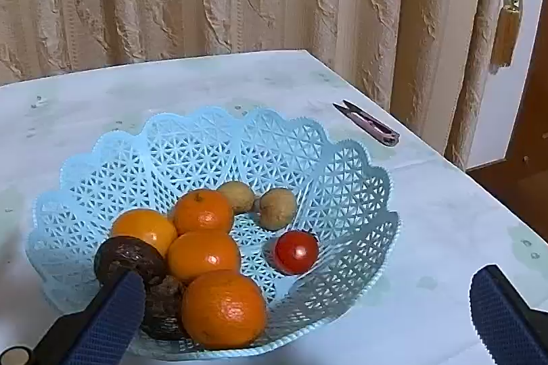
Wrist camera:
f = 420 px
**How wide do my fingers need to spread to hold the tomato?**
2.9 cm

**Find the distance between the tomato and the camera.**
24.2 cm

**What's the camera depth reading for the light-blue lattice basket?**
27.7 cm

